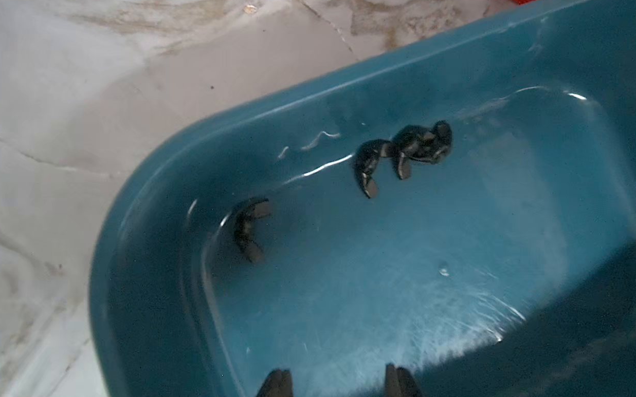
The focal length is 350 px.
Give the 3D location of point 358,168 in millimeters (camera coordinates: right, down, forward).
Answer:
(20, -13, 163)

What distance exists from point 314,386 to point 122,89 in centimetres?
15.3

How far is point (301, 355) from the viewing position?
157 millimetres

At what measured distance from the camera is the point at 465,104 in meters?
0.168

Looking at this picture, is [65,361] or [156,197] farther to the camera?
[65,361]

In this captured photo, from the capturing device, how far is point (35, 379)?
155mm

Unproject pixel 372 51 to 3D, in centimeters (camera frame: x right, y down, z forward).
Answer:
(2.8, -7.0, 17.3)

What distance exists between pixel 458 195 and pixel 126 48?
0.559 ft

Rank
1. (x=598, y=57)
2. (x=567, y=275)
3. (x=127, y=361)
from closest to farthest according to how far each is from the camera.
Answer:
(x=127, y=361) → (x=598, y=57) → (x=567, y=275)

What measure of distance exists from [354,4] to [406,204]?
0.099 metres

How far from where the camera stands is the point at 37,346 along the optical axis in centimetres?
15.5

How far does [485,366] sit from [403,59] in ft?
0.462

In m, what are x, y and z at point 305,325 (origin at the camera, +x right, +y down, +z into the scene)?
(-0.005, 0.054, 0.158)

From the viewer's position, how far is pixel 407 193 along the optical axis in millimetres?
165

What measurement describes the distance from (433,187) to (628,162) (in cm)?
9.4

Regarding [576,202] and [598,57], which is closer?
[598,57]

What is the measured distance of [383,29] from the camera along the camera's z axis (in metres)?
0.174

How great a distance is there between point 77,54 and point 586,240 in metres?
0.261

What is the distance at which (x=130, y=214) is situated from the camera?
0.100 m

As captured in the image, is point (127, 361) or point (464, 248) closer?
point (127, 361)

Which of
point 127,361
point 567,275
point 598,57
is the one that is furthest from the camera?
point 567,275

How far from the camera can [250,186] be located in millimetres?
154

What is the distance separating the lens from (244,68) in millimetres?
168
